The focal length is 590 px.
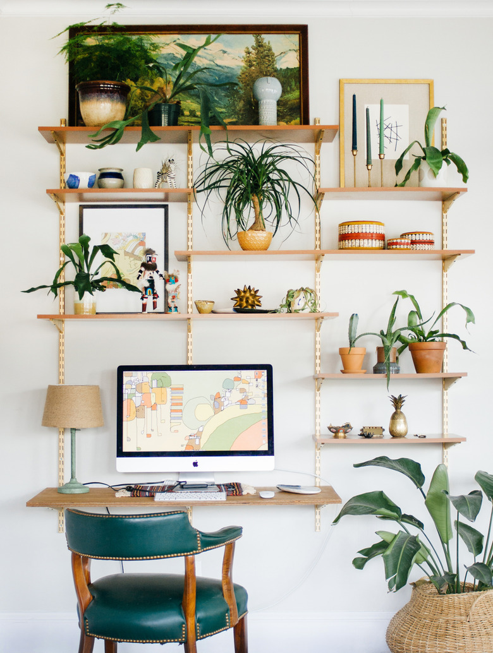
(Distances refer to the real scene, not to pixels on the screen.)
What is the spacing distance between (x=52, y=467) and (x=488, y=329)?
7.17 feet

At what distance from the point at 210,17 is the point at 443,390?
2.12m

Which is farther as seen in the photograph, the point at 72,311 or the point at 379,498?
the point at 72,311

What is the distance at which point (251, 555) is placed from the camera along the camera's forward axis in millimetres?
2783

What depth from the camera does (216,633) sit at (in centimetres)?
196

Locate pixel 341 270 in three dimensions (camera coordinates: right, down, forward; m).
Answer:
(0.46, -0.27, 2.85)

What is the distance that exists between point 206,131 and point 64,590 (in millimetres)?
2182

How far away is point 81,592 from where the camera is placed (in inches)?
79.1

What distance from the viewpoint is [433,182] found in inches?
105

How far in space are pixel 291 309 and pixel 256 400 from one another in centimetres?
44

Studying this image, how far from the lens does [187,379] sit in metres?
2.65

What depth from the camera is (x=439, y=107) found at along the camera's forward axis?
2824 mm

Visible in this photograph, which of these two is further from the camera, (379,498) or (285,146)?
(285,146)

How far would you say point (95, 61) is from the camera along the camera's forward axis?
2.75 metres

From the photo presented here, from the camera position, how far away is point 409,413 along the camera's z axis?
2816 millimetres

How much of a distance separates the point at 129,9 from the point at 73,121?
61 cm

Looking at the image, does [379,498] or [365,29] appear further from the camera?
[365,29]

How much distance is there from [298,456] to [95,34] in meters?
2.23

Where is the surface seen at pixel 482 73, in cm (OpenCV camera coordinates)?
(114, -122, 286)

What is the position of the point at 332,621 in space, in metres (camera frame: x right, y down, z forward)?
(0.40, 1.37, 2.76)

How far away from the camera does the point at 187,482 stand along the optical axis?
2.64m
